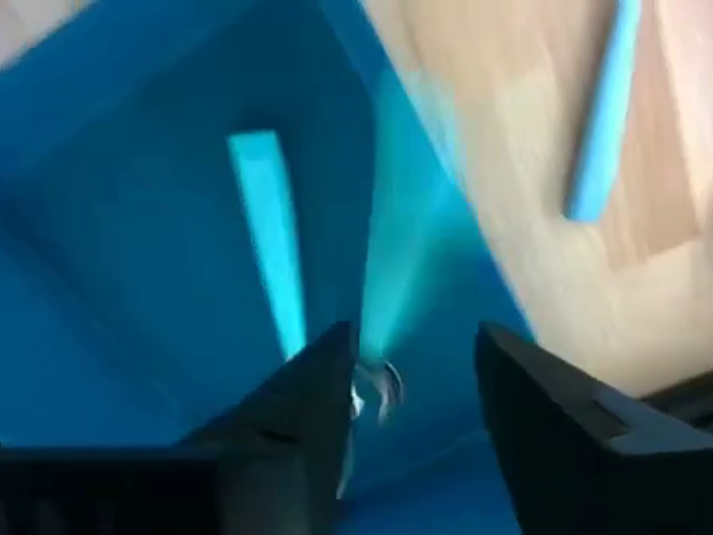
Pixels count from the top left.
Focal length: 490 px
Suppose the picture is rotated 270 degrees clockwise. Is the light-blue handle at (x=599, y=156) then in the bottom or top half?
1. top
2. bottom

1

If the image is split into two equal columns numbered 0 and 1 from the right, which holds the light-blue handle, column 1 or column 0?
1. column 1
2. column 0

2

